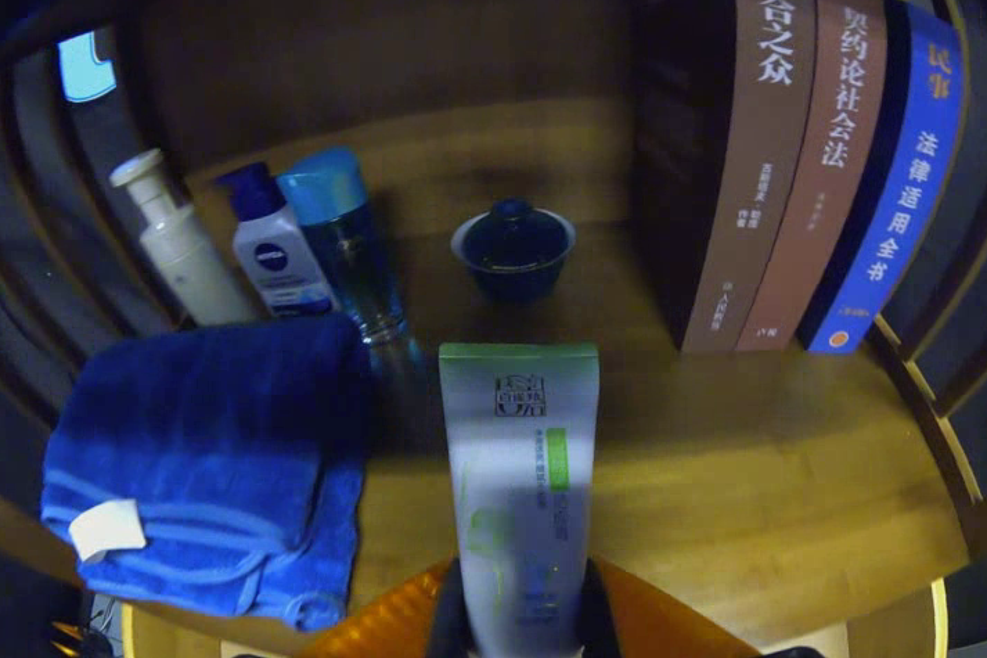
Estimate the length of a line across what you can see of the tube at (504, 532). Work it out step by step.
Actual span: about 3.4 cm
Edge pixels: (457, 532), (589, 532)
Apparent span = 589 - 457 = 132 px
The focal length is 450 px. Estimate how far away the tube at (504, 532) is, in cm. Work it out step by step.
Depth = focal length * actual span / apparent span = 450 * 3.4 / 132 = 11.6 cm
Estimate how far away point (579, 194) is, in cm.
32.7
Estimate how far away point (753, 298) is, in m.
0.216
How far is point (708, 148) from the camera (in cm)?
16.3
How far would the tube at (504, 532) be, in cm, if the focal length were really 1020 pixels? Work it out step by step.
Depth = focal length * actual span / apparent span = 1020 * 3.4 / 132 = 26.3 cm
